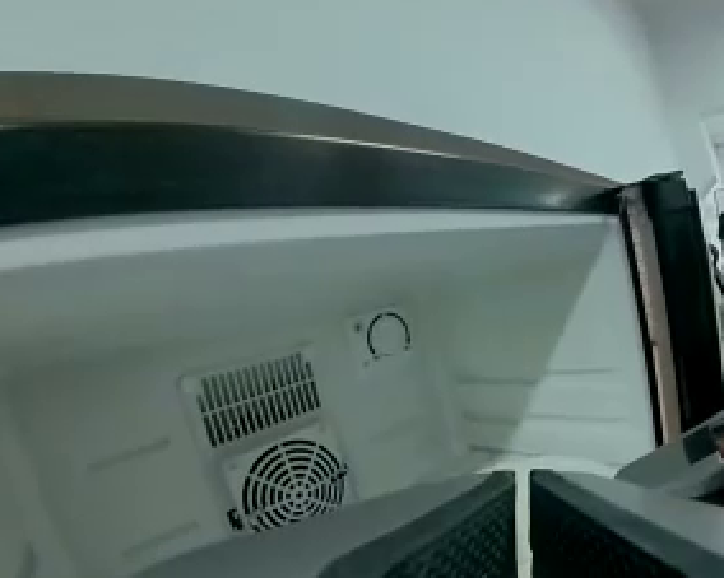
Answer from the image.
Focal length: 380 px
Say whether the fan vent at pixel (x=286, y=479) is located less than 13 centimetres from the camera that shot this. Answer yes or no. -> no
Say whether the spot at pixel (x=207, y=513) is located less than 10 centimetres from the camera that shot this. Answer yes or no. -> no
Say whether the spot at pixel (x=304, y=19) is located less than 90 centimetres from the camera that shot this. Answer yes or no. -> yes
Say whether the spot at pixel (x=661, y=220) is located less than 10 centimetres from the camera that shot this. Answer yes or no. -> no
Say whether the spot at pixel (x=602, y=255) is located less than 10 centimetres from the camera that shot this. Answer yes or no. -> no
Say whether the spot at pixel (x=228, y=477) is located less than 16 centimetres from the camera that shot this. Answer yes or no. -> no
